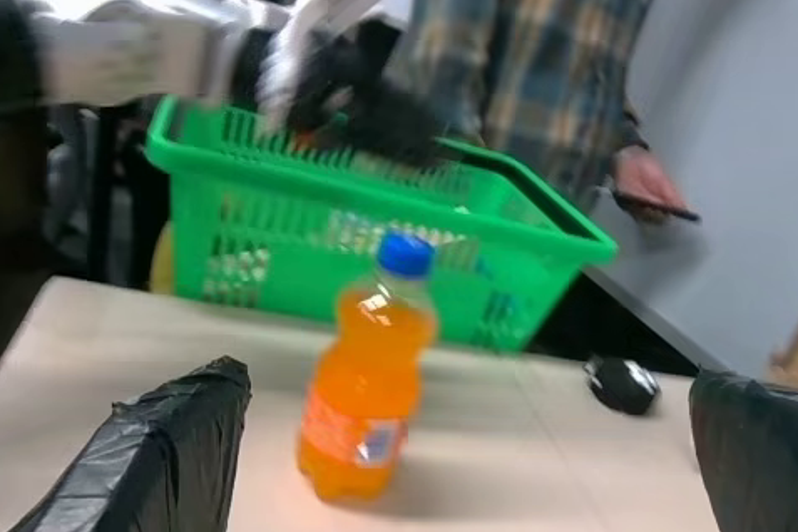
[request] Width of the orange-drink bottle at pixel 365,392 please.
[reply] 5.7 centimetres
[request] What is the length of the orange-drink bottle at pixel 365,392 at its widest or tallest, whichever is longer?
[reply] 15.6 centimetres
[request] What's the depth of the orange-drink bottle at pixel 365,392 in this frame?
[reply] 35.8 centimetres
